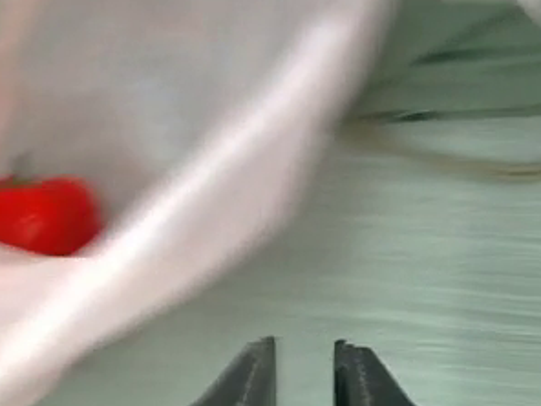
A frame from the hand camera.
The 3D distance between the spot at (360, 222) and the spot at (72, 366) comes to 19 centimetres.
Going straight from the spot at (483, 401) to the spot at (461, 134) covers 15 centimetres.
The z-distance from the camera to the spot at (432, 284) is 39 centimetres.
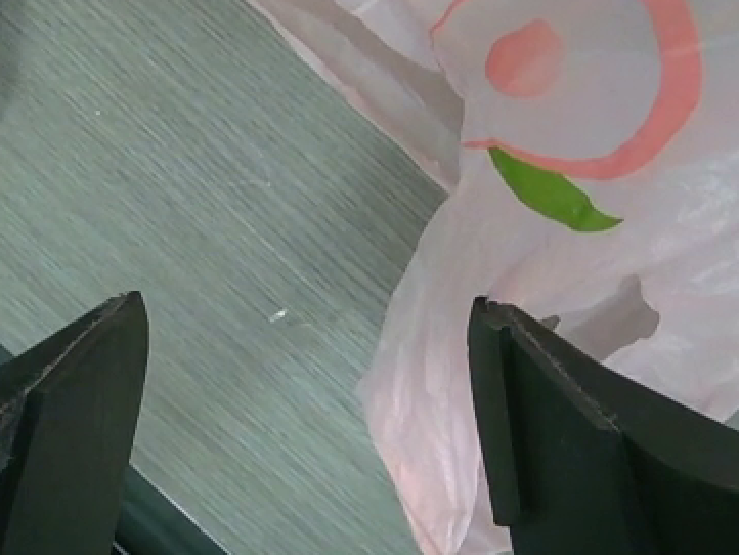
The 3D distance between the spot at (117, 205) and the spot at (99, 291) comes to 4 centimetres.
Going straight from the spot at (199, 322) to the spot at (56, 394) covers 24 centimetres.
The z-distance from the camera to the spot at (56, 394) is 10 centimetres.
